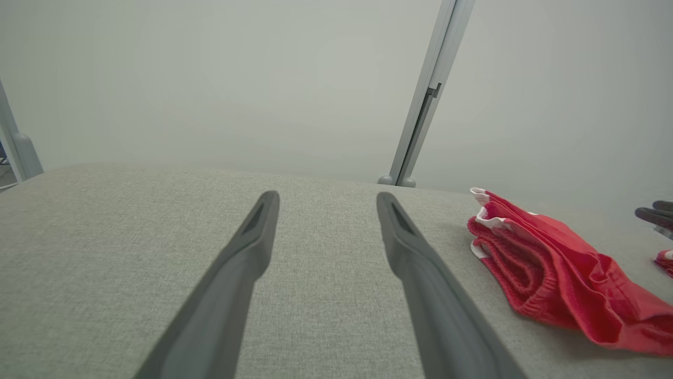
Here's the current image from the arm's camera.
From this vantage point, how far off is the garment at x=552, y=273, in inches? Just the number.
8.3
Please estimate how far the garment at x=552, y=273 lies from the spot at x=597, y=242. Use inches. Just the number.
9.5
distance from camera to the spot at x=284, y=297, in inches? Just the number.
8.3
Find the depth of the spot at x=548, y=90. Use inches. Just the number.
25.1
